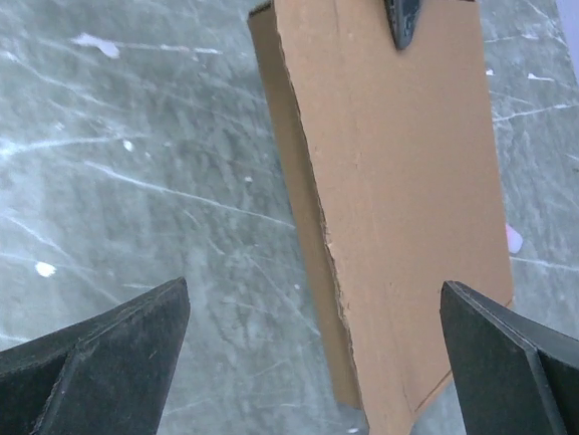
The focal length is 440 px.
How far are the tips of the gripper jaws from the cardboard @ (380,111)?
Approx. 0.140 metres

